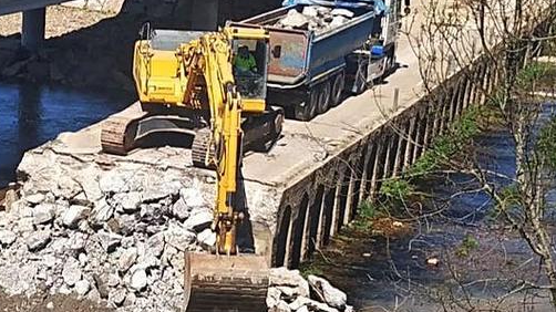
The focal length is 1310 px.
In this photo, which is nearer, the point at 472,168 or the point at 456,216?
the point at 472,168

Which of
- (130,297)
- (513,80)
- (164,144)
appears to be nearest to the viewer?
(513,80)

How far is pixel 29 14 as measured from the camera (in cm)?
4087

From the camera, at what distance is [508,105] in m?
11.5

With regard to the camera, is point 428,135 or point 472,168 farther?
point 428,135

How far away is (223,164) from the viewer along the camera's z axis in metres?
20.8

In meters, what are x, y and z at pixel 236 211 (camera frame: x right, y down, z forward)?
(-0.71, 0.95, 22.30)

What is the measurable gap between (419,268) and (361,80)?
9.50m

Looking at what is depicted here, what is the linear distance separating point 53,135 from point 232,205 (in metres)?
12.6

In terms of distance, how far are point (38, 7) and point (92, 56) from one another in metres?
13.6

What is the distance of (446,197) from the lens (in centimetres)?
2956

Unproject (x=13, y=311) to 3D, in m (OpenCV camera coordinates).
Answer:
(-4.13, 2.44, 20.32)

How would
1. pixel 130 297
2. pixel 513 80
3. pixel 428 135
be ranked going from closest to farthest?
pixel 513 80 < pixel 130 297 < pixel 428 135

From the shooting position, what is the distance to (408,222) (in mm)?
26893

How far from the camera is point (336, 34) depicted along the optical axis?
98.0 ft

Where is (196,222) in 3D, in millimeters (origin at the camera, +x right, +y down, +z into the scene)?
(-1346, 1108, 21650)

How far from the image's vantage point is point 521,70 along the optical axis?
1214cm

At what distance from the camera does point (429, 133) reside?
33.7m

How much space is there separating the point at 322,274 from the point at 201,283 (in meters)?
5.06

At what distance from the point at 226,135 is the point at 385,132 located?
9442 mm

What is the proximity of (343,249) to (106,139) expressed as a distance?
207 inches

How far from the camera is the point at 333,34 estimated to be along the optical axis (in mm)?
29651

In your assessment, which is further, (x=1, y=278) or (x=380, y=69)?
(x=380, y=69)
